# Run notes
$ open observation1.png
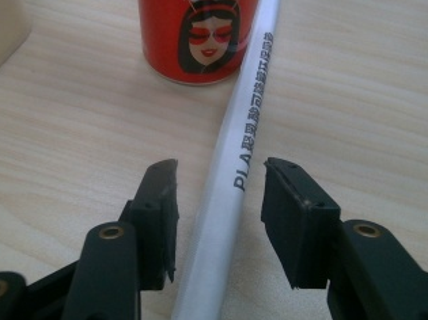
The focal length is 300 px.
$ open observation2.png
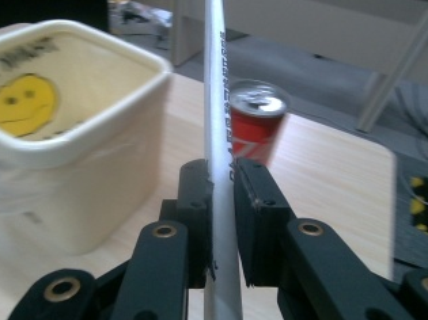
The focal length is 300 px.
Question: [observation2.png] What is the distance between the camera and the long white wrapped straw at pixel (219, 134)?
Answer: Along the camera's viewing axis, the long white wrapped straw at pixel (219, 134) is 12.2 cm out.

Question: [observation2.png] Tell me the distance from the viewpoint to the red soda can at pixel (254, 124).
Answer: In camera coordinates, the red soda can at pixel (254, 124) has a depth of 23.3 cm.

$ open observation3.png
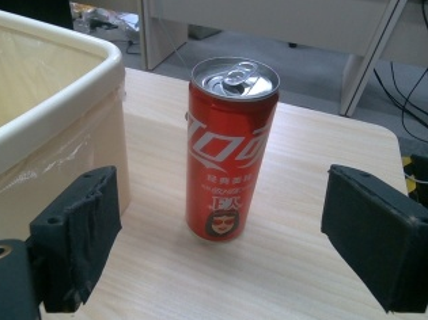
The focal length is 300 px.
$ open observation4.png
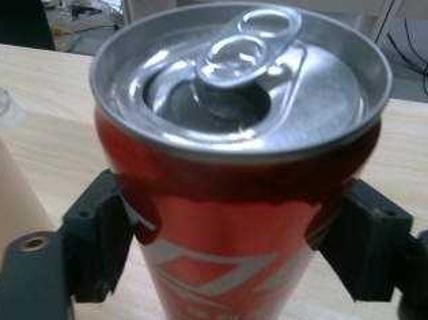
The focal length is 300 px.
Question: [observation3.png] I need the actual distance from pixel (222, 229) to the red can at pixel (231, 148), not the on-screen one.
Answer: A straight line from pixel (222, 229) to the red can at pixel (231, 148) would be 8.8 cm long.

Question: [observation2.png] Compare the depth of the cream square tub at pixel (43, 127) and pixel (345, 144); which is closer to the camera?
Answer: The cream square tub at pixel (43, 127) and pixel (345, 144) differ in depth, and the closer of them is the cream square tub at pixel (43, 127).

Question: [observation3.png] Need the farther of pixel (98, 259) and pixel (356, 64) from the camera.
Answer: As for pixel (98, 259) and pixel (356, 64), the farther away is pixel (356, 64).

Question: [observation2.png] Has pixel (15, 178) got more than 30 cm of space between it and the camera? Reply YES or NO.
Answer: NO

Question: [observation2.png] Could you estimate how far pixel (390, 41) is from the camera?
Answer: The z-distance from the camera to pixel (390, 41) is 135.7 cm.

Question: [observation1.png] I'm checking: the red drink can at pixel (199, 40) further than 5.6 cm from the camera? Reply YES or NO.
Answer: YES

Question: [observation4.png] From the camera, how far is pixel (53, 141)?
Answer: Looking through the camera, pixel (53, 141) is about 25.5 cm away.

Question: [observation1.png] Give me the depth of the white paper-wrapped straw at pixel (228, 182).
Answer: The z-distance from the camera to the white paper-wrapped straw at pixel (228, 182) is 11.4 cm.

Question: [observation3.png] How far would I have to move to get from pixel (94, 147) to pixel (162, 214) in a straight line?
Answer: Pixel (94, 147) and pixel (162, 214) are 11.3 cm apart.

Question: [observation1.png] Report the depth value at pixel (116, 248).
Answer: In camera coordinates, pixel (116, 248) has a depth of 5.9 cm.

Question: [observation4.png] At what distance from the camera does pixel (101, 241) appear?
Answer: The distance from the camera to pixel (101, 241) is 6.9 cm.

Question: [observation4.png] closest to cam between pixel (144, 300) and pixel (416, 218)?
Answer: Between pixel (144, 300) and pixel (416, 218), the one that comes first in depth is pixel (144, 300).

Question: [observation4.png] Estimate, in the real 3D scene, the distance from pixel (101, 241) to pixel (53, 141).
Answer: Between pixel (101, 241) and pixel (53, 141), the distance is 22.3 cm.

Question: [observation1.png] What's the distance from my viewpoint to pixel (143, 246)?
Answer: The estimated depth of pixel (143, 246) from the camera is 7.1 cm.

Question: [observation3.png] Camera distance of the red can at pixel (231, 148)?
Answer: Along the camera's viewing axis, the red can at pixel (231, 148) is 18.5 cm out.

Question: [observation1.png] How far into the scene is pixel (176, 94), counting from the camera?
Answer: Measured from the camera, pixel (176, 94) is 15.3 cm away.

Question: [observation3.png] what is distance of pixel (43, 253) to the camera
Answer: The z-distance from the camera to pixel (43, 253) is 6.3 cm.

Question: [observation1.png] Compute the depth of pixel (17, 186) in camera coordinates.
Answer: By my estimate, pixel (17, 186) is 11.8 cm from the camera.

